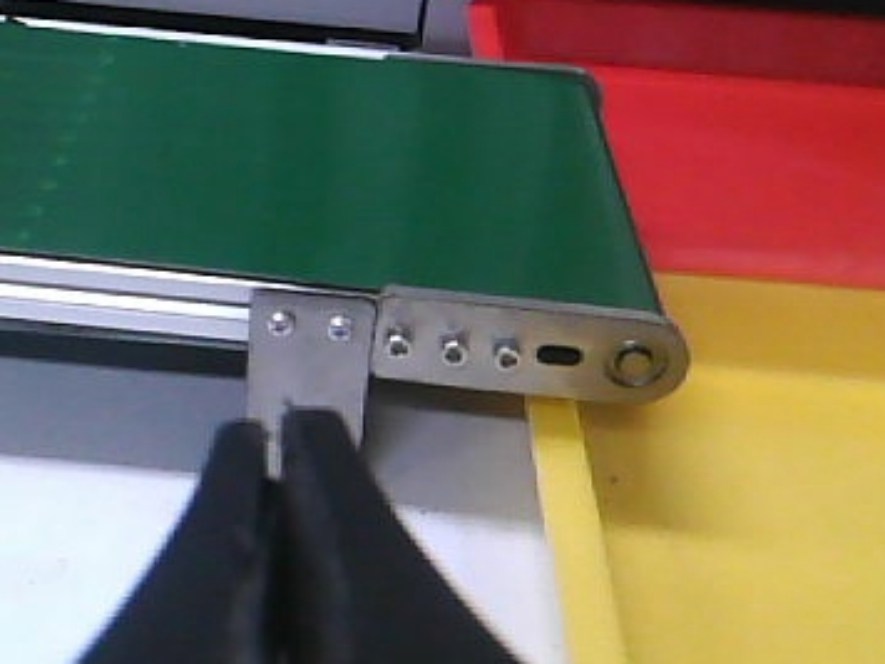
**Question:** I need to point straight at the yellow tray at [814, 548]. How much left/right, how much up/down?
**Answer:** Right: 5.7 in, down: 5.6 in

**Question:** fingertips to the yellow tray, forward component along the gripper's axis only?
**Answer:** About 7.3 in

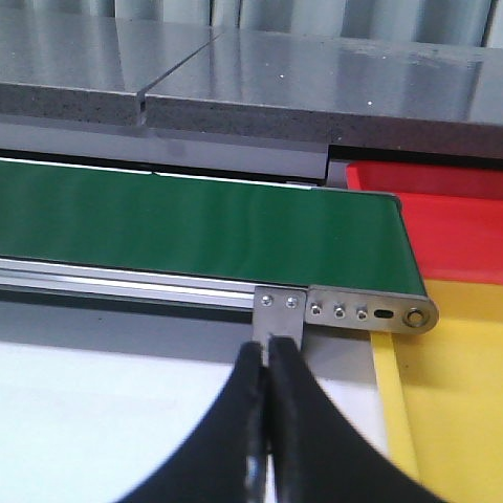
**Question:** I need to point straight at the yellow tray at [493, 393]. How much left/right, how much up/down?
**Answer:** Right: 5.8 in, down: 5.6 in

**Question:** fingertips to the green conveyor belt, forward component along the gripper's axis only?
**Answer:** About 10.2 in

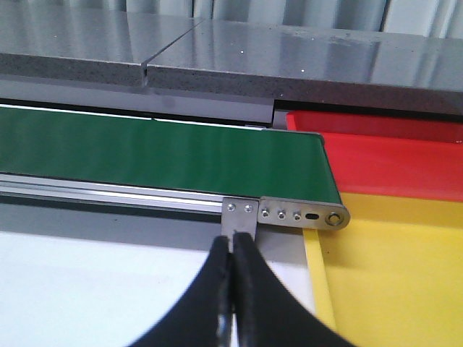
**Question:** I need to point straight at the yellow tray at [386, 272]. How much left/right, how much up/down?
**Answer:** Right: 5.7 in, down: 5.6 in

**Question:** fingertips to the yellow tray, forward component along the gripper's axis only?
**Answer:** About 7.3 in

